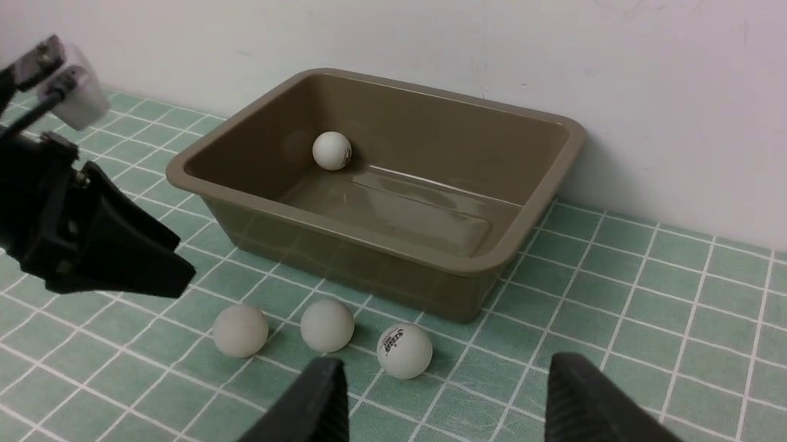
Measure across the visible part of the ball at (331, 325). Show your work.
Actual span ≈ 3.9 cm
Endpoints: (300, 325), (353, 325)
Apparent span = 353 - 300 = 53 px
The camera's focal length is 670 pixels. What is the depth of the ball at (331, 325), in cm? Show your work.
Depth = focal length × actual span / apparent span = 670 × 3.9 / 53 = 49.3 cm
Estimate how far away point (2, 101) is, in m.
0.346
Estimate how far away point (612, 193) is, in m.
0.642
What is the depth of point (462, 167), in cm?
66.7
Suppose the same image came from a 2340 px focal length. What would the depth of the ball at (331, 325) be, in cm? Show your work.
Depth = focal length × actual span / apparent span = 2340 × 3.9 / 53 = 172.2 cm
